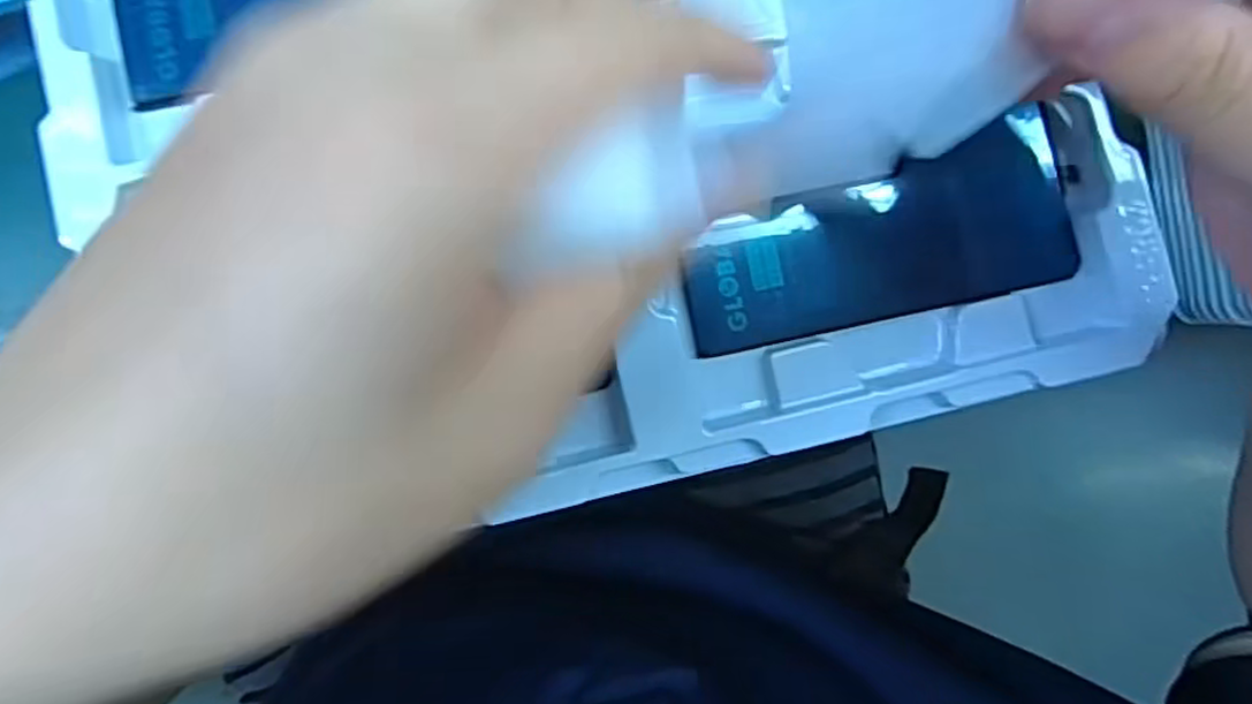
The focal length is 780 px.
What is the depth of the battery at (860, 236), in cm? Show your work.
Opposite edges: (680, 288), (1062, 194)
Real size ≈ 10.9 cm
Size in the image = √((1062 − 680)² + (288 − 194)²) = 393 px
Depth = focal length × real size / size in the image = 780 × 10.9 / 393 = 21.6 cm
